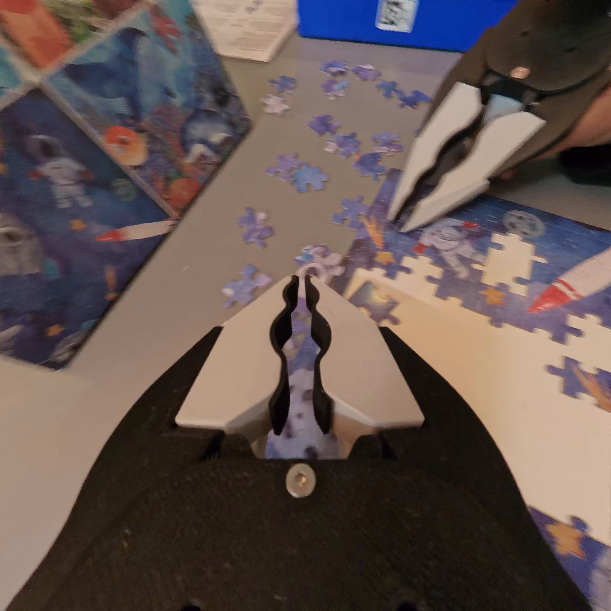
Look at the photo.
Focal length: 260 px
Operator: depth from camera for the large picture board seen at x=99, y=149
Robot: The camera is 18.4 cm from the large picture board seen at x=99, y=149.
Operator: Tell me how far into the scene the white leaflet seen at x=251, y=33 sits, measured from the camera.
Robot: Looks like 38.0 cm.
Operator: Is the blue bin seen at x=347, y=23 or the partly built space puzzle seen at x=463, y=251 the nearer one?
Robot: Looks like the partly built space puzzle.
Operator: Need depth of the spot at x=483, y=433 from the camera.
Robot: The camera is 6.2 cm from the spot at x=483, y=433.
